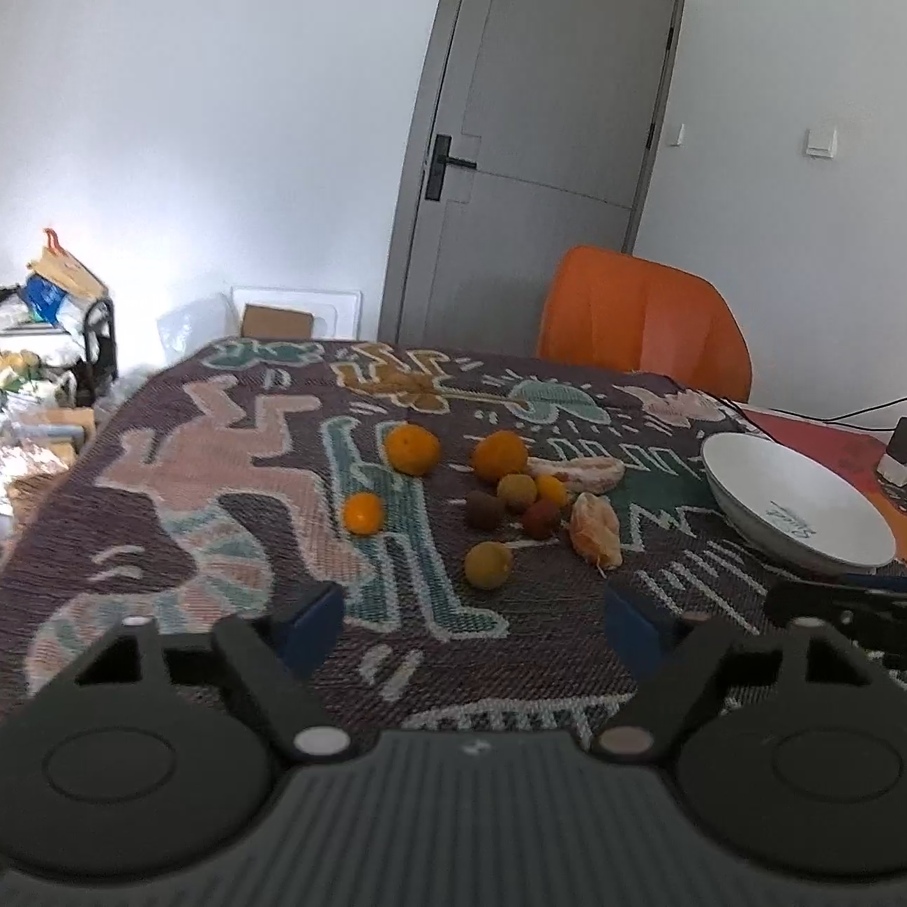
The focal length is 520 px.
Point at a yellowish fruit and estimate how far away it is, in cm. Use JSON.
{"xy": [487, 565], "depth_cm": 27.1}
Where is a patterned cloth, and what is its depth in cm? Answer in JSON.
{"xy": [204, 505], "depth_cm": 28.4}
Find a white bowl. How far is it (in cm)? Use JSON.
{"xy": [781, 499], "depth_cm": 43.3}
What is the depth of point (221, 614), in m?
0.217
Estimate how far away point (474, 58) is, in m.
1.323
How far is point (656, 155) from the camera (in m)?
1.590
